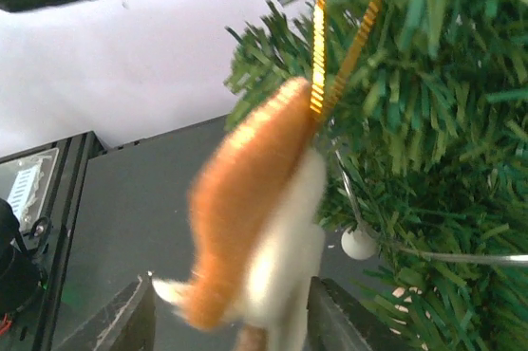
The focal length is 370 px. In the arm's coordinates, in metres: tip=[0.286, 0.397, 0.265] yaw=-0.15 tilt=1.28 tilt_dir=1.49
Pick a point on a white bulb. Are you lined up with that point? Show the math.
White bulb: at (360, 247)
Going straight down, the gripper lands at: (231, 299)
Offset right in the image ≈ 0.046 m
Offset up in the image ≈ 0.050 m
Image right, in the arm's axes = (cos(yaw), sin(yaw)) = (cos(-0.15), sin(-0.15)) = (0.989, -0.149)
Image up, in the arm's axes = (-sin(yaw), cos(yaw)) = (0.149, 0.989)
Move = offset right × image right + offset up × image up = 0.046 × (0.989, -0.149) + 0.050 × (0.149, 0.989) = (0.053, 0.043) m
Goal = tip + move = (0.286, 0.397) + (0.053, 0.043) = (0.339, 0.440) m
Length of the move = √(0.053² + 0.043²) = 0.068 m
Lined up (within 0.02 m)? 0.068 ≥ 0.02, so no
